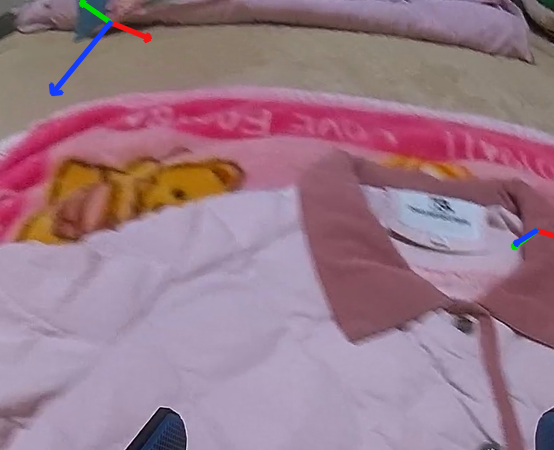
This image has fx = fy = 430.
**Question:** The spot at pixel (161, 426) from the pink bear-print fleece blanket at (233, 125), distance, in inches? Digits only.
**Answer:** 17.1

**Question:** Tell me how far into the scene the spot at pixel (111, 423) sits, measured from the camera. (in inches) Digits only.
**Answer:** 7.8

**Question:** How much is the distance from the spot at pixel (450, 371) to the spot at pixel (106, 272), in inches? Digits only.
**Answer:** 9.3

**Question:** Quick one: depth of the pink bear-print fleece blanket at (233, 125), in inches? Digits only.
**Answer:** 19.6

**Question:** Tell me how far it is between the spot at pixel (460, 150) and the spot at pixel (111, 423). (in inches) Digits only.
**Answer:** 18.1

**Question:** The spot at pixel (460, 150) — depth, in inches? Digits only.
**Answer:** 18.8

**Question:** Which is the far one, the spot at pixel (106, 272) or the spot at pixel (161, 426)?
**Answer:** spot at pixel (106, 272)

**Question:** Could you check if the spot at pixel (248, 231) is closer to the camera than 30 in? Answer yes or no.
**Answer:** yes

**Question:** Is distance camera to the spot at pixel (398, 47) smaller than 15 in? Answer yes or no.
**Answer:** no

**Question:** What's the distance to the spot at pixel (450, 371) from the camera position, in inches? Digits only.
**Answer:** 9.0

